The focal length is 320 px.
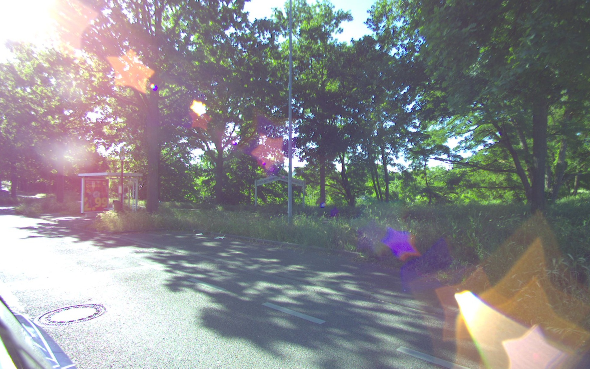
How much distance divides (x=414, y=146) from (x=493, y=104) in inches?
245

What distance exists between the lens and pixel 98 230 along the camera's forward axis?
12130mm

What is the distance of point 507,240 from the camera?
16.0 ft

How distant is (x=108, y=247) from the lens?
9231mm

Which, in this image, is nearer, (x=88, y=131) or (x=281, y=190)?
(x=88, y=131)

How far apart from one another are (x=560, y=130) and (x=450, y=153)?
226 inches

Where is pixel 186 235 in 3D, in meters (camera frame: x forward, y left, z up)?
(11.24, 3.88, -1.76)

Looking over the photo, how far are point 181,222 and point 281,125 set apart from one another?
13893 mm

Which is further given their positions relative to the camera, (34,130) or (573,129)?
(34,130)

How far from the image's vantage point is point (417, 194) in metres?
21.1

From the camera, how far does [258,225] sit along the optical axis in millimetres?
11835

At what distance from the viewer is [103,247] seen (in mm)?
9150

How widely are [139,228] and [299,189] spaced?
15857 mm

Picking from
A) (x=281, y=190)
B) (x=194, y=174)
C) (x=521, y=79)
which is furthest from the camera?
(x=194, y=174)

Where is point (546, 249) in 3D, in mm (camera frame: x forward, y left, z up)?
(5091, -4020, -1012)

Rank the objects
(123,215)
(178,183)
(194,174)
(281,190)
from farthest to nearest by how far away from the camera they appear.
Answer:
1. (194,174)
2. (178,183)
3. (281,190)
4. (123,215)

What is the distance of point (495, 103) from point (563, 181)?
755 centimetres

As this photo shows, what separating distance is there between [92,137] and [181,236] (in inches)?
657

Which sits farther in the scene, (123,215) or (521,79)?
(123,215)

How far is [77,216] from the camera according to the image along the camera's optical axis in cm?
1924

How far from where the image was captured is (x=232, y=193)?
2685 centimetres

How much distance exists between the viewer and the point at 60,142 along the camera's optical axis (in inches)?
832

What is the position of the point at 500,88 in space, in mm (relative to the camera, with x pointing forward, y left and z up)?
(3439, -2227, 1012)
